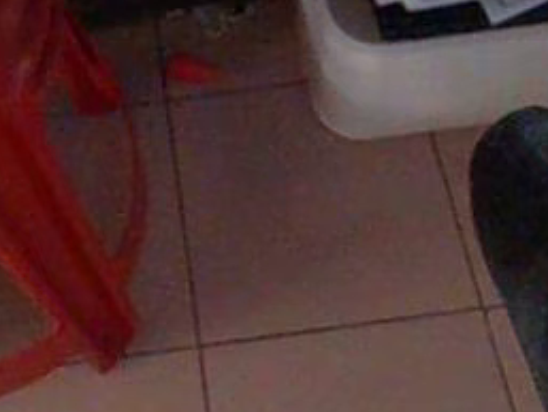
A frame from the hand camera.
[request] Which of these two is further from the camera: the surface at x=28, y=161, the surface at x=365, y=148?
[reply] surface at x=365, y=148
[request] Which of these two is further from the camera: the surface at x=401, y=257, the surface at x=62, y=227?
[reply] surface at x=401, y=257
[request] Which of these two is further from the camera: the surface at x=372, y=33, the surface at x=160, y=225?
[reply] surface at x=160, y=225
[request] Distance from the surface at x=28, y=161 to the surface at x=35, y=340? Give it in meters. Just the number.
[reply] 0.34
[request] How far into the scene is the surface at x=35, y=340, counting from the camera? Give it in meters. Just the number.
[reply] 0.83
